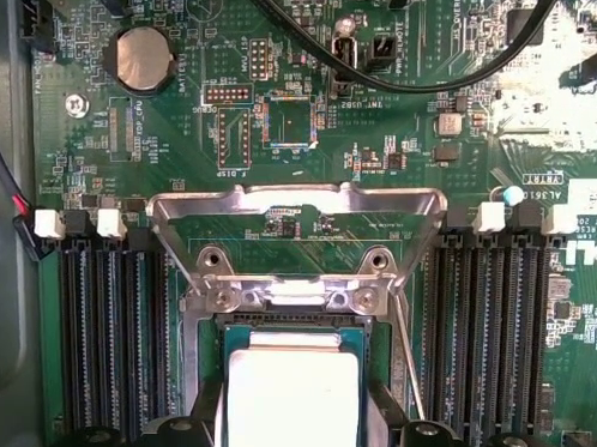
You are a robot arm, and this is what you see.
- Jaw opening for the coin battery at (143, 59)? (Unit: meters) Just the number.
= 0.019
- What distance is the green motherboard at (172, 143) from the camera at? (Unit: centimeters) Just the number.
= 16.2
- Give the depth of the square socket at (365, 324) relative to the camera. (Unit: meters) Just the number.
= 0.156
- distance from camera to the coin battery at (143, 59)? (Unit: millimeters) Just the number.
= 155
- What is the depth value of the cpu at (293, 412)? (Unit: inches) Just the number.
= 6.0
